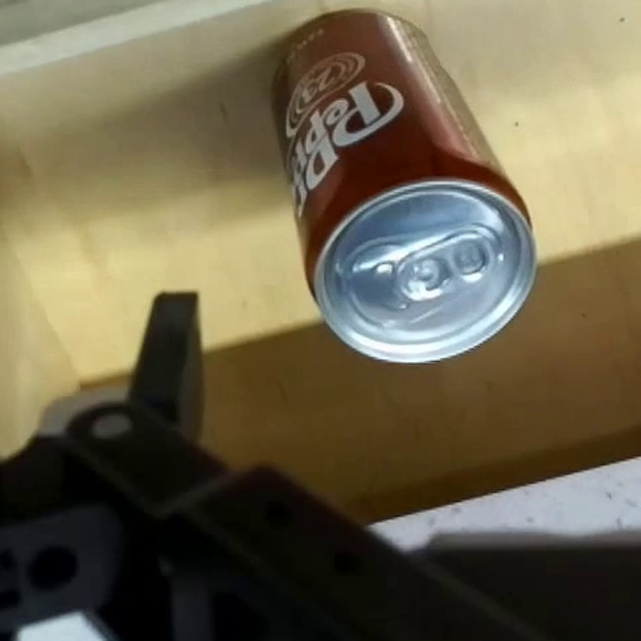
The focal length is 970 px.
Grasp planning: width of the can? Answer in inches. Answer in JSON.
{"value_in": 2.0}
